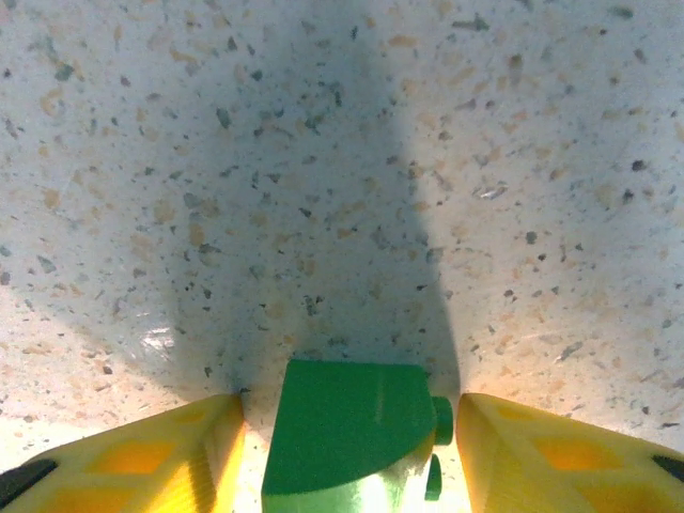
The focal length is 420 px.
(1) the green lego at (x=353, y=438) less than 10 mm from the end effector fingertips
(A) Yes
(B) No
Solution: (B)
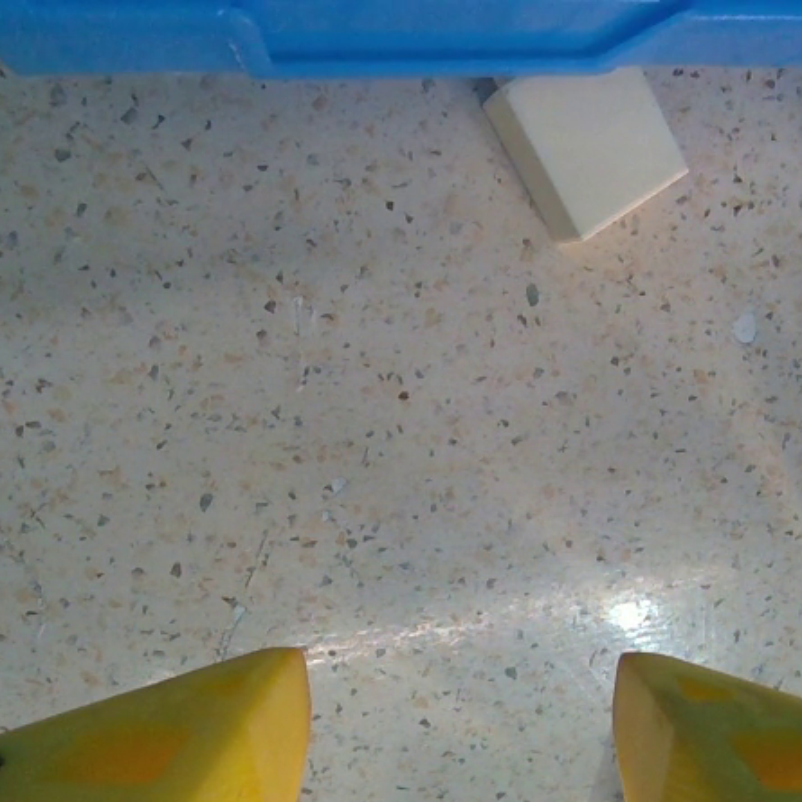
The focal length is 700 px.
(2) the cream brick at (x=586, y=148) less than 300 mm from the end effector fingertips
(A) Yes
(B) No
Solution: (A)
